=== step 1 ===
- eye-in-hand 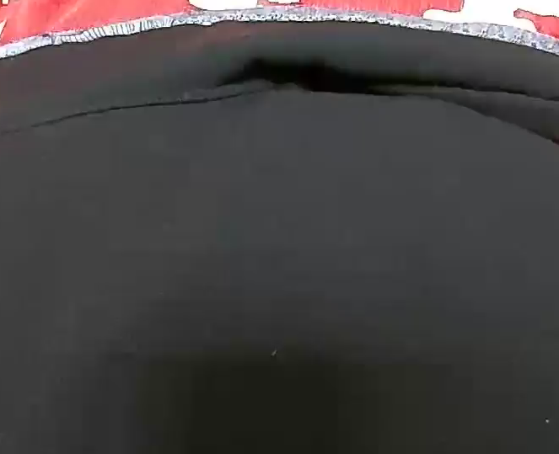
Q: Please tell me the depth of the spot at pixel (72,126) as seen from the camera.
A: The camera is 0.192 m from the spot at pixel (72,126).
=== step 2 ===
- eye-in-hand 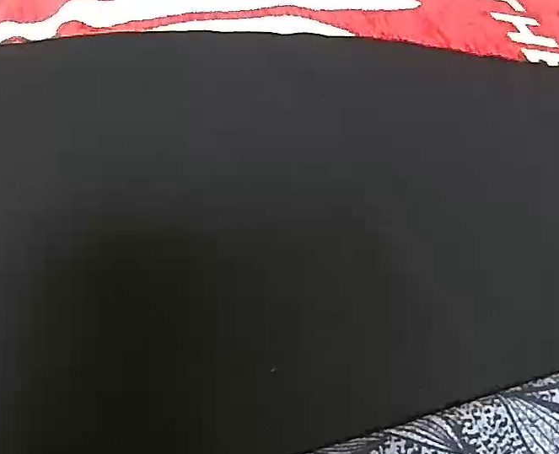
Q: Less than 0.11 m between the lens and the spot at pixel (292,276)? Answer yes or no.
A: No
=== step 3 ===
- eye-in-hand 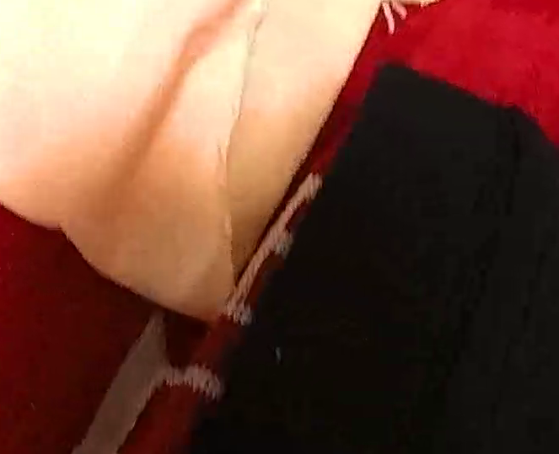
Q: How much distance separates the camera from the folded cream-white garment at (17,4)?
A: 0.143 m, roughly.
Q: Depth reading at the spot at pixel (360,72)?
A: Close to 0.214 m.
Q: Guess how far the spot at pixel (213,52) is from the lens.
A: 0.160 m from the camera.
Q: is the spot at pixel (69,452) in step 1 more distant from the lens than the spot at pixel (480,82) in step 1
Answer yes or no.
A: No
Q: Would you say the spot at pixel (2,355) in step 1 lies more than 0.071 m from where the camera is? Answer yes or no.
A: Yes
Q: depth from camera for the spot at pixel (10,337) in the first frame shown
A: Close to 0.125 m.
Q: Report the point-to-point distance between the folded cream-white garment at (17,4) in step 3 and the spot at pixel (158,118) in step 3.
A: Straight line: 0.066 m.
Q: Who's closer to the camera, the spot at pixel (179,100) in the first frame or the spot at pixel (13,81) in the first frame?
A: The spot at pixel (179,100) in the first frame sits closer.
